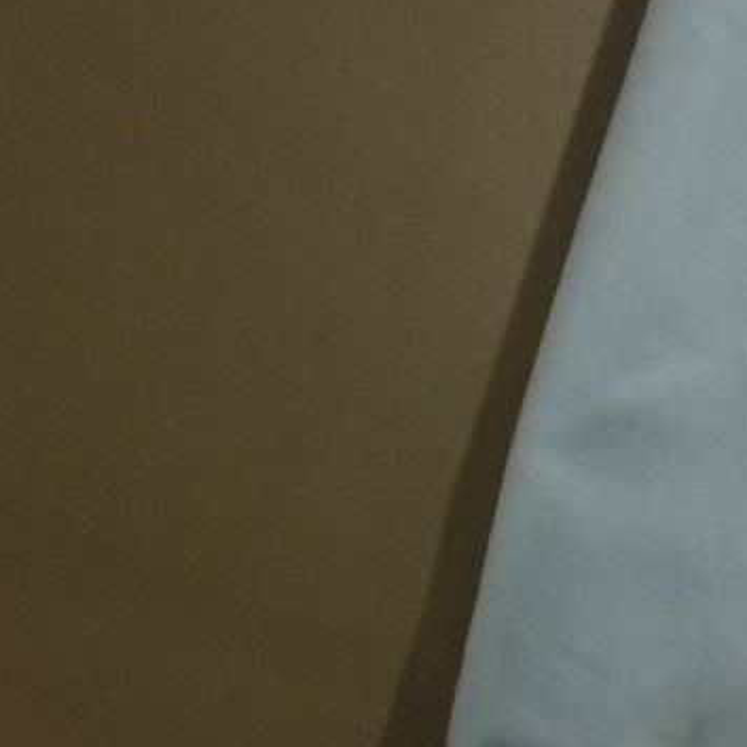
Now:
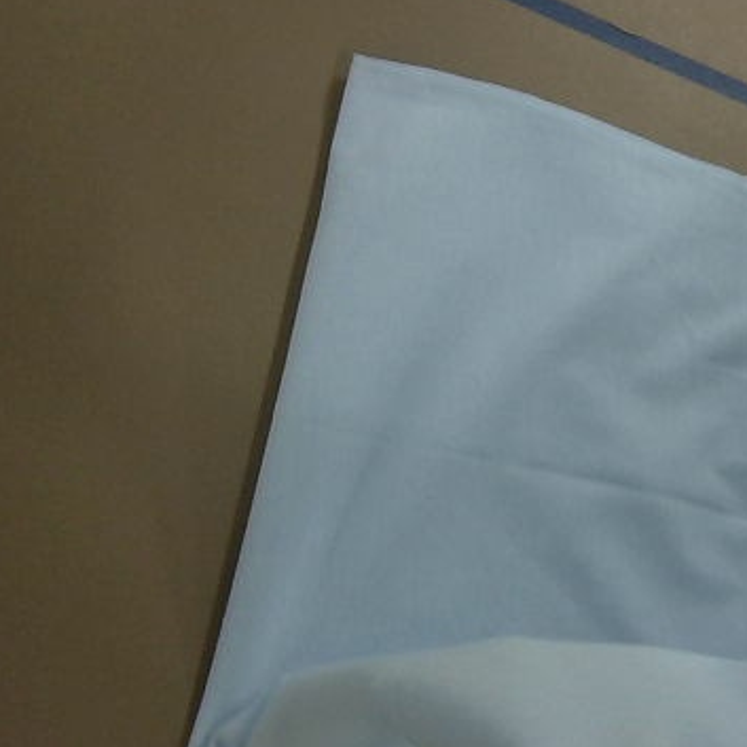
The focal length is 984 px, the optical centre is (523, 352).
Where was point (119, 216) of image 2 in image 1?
out of view
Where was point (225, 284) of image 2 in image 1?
out of view
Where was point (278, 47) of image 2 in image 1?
out of view
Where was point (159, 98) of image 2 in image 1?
out of view
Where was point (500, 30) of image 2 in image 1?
out of view
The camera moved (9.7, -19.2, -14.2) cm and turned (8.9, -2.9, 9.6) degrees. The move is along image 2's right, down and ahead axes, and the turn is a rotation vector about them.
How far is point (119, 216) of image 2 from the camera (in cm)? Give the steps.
Same point in image 1: out of view, so can't triangulate
Depth: about 31.1 cm
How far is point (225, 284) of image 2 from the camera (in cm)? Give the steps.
Same point in image 1: out of view, so can't triangulate
Depth: about 31.9 cm
